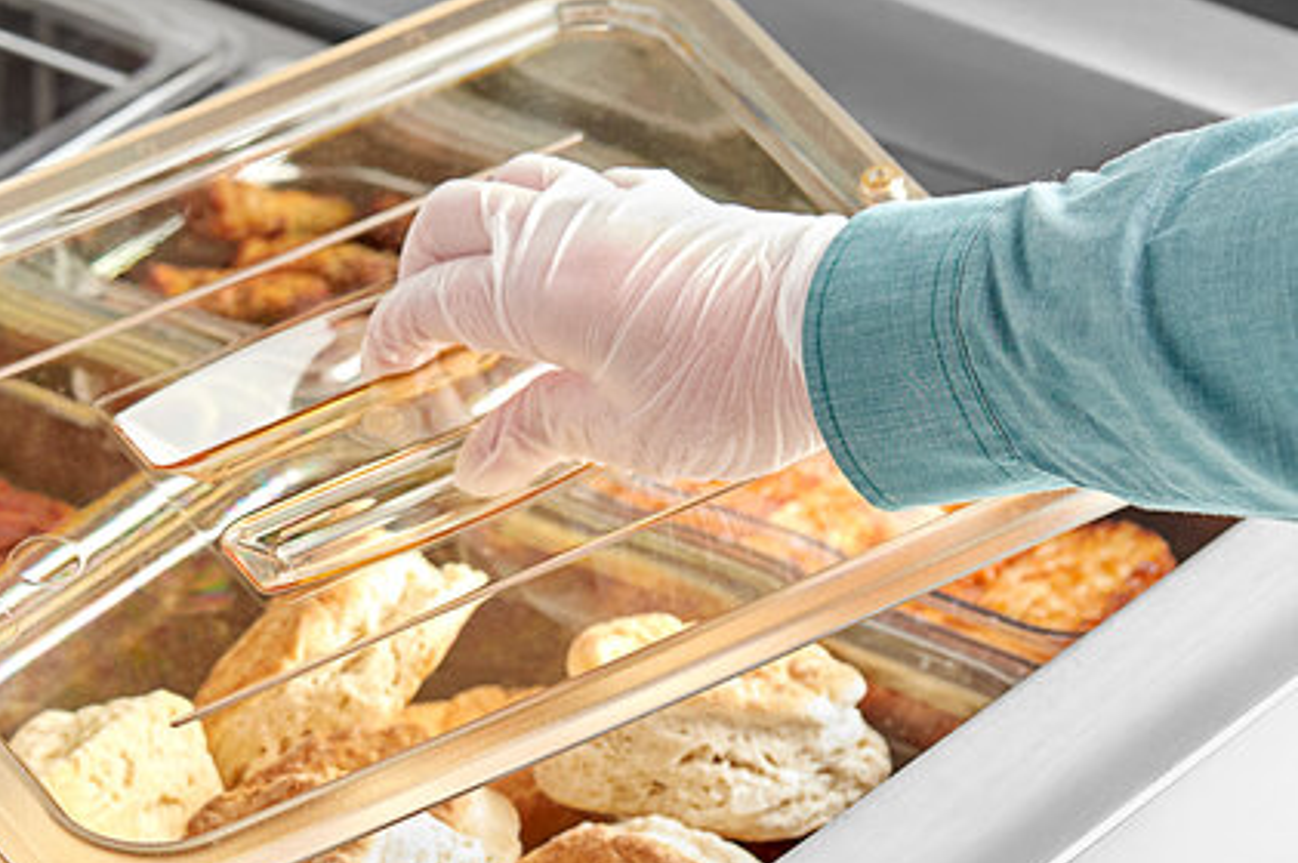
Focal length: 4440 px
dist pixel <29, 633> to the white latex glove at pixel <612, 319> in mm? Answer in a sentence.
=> That's roughly 181 mm.
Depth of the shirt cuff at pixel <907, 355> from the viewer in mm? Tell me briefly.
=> Roughly 1142 mm.
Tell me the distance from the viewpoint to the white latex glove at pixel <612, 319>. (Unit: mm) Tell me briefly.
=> 1213 mm, roughly.
